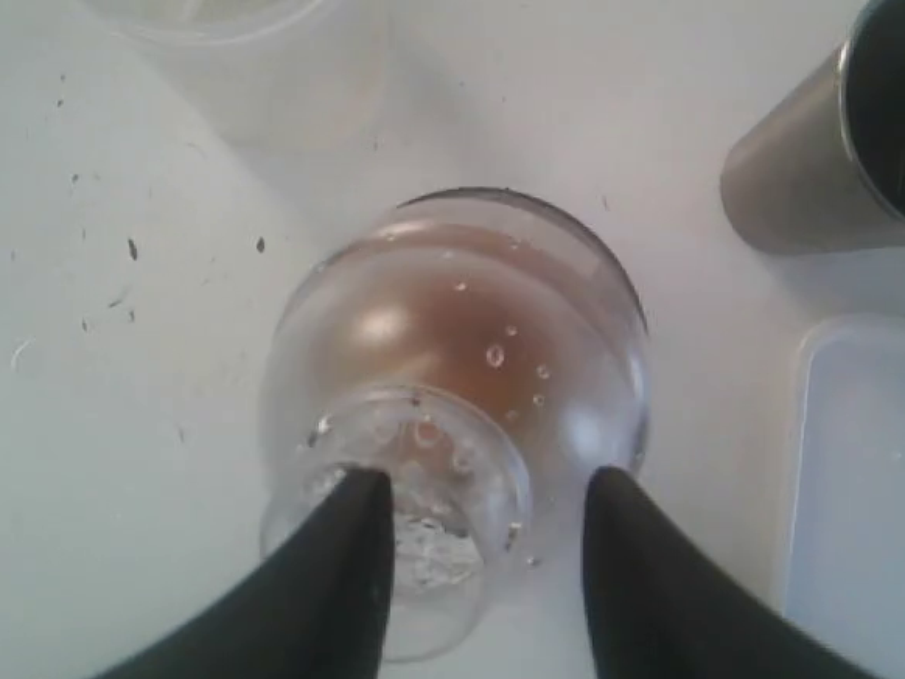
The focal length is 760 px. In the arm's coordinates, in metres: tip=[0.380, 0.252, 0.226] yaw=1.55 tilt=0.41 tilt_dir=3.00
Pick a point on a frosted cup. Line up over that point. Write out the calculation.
Frosted cup: pixel (285, 73)
Going straight down, the gripper lands at: (449, 440)
Offset right in the image ≈ -0.059 m
Offset up in the image ≈ 0.125 m
Image right, in the arm's axes = (cos(yaw), sin(yaw)) = (cos(1.55), sin(1.55)) = (0.021, 1.000)
Image up, in the arm's axes = (-sin(yaw), cos(yaw)) = (-1.000, 0.021)
Move = offset right × image right + offset up × image up = -0.059 × (0.021, 1.000) + 0.125 × (-1.000, 0.021) = (-0.126, -0.056) m
Target = tip + move = (0.380, 0.252) + (-0.126, -0.056) = (0.254, 0.196) m
Length of the move = √((-0.126)² + (-0.056)²) = 0.138 m
Lined up before moving (within 0.02 m)? 0.138 ≥ 0.02, so no
